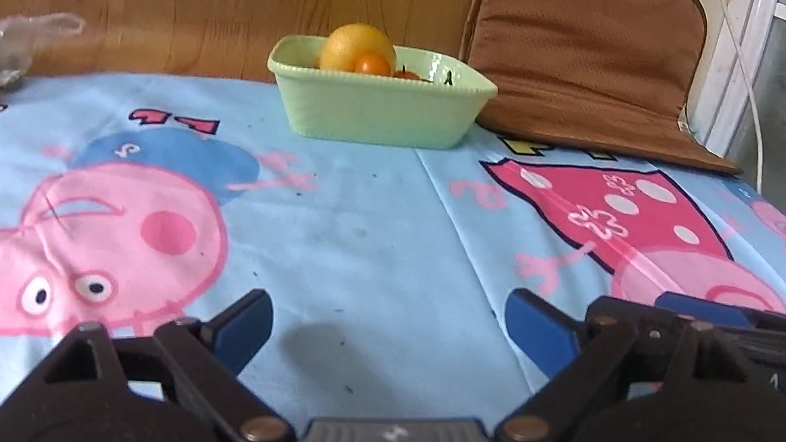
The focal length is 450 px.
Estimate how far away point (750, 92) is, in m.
0.382
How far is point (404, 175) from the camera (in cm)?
28.2
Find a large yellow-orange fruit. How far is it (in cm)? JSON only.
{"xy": [357, 46], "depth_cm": 33.3}
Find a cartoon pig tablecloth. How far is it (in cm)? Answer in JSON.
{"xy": [360, 225], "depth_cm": 22.8}
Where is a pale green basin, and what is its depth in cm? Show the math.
Pixel: (384, 109)
Opposite edges: (276, 82), (482, 107)
Size in the image = √((482 - 276)² + (107 - 82)²) = 208 px
Real size ≈ 14.7 cm
Depth = focal length × real size / size in the image = 450 × 14.7 / 208 = 31.8 cm
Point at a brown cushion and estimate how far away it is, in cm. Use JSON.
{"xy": [586, 46], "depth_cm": 49.0}
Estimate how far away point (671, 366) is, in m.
0.068
